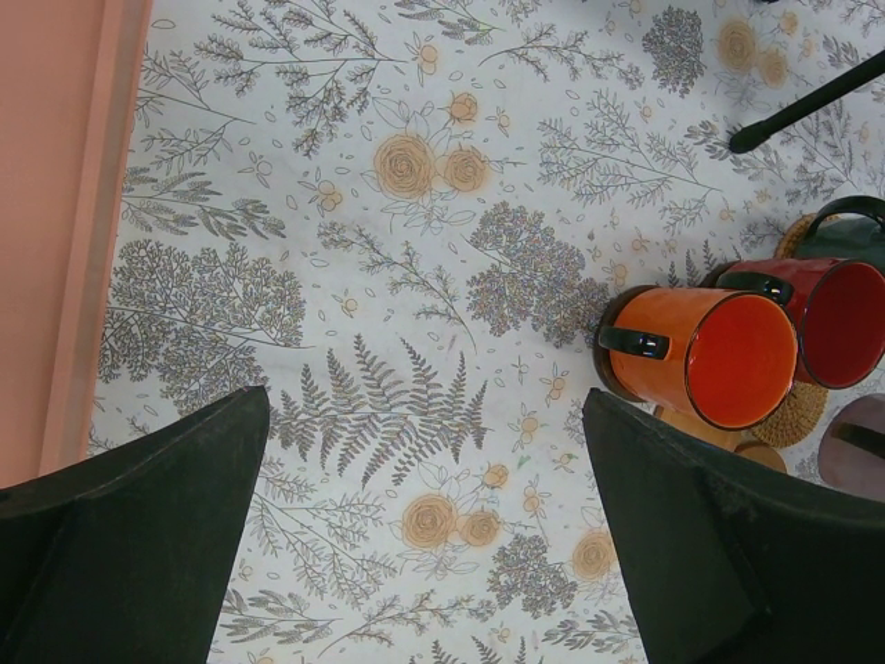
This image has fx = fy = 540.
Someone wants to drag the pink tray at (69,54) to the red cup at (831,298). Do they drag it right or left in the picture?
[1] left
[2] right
2
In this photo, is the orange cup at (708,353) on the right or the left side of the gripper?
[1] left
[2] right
2
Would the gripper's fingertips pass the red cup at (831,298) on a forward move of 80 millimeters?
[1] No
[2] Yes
1
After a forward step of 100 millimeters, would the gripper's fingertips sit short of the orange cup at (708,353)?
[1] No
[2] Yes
2
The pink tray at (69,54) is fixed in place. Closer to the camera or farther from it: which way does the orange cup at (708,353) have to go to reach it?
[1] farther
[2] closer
2
